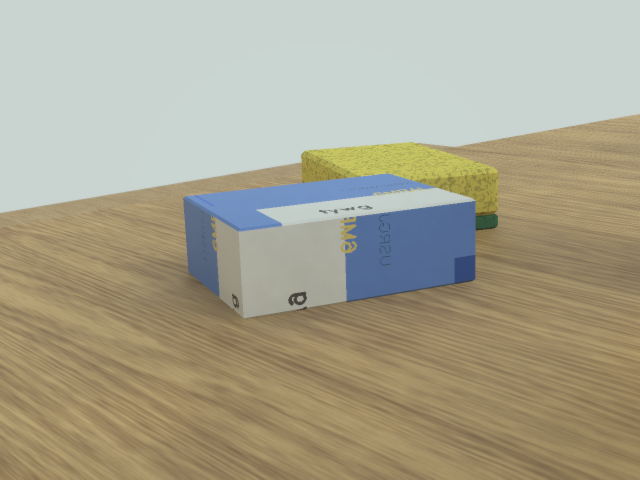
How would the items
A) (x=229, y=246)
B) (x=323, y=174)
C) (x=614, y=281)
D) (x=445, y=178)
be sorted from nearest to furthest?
(x=229, y=246), (x=614, y=281), (x=445, y=178), (x=323, y=174)

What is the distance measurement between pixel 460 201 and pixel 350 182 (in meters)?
0.055

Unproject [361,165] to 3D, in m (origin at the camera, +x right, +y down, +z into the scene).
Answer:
(0.018, -0.033, 0.413)

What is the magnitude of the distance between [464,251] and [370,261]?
36mm

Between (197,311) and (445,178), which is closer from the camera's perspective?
(197,311)

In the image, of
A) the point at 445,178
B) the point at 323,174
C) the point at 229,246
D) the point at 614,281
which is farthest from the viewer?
the point at 323,174

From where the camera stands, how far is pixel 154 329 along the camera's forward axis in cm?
28.7

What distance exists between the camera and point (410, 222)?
0.309 metres

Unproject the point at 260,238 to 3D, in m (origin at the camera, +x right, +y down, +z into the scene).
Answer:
(-0.018, 0.000, 0.288)

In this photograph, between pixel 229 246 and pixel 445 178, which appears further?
pixel 445 178

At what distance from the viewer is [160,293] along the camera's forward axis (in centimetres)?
32.4

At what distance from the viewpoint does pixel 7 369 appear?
258 millimetres

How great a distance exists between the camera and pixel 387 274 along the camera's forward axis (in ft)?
1.015

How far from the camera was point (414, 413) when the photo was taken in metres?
0.220

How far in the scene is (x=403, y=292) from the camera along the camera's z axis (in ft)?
1.031

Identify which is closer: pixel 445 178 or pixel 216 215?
pixel 216 215

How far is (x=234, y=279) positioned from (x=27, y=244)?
14.7 centimetres

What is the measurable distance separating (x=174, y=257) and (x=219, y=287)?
66mm

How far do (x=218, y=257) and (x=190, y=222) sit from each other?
33mm

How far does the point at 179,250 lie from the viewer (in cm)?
38.3

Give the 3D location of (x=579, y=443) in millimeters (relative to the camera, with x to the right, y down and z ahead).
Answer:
(56, 44, 202)

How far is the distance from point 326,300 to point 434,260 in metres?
0.041

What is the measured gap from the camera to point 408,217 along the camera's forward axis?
0.308 meters
